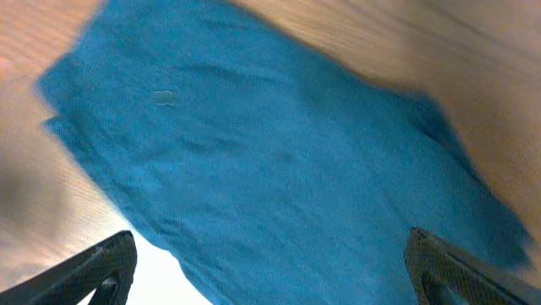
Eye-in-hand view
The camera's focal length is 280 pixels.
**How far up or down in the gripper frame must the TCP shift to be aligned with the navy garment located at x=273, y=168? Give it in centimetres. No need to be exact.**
6 centimeters down

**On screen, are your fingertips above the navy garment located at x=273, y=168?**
no

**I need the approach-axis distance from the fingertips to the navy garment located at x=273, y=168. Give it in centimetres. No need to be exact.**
18 centimeters

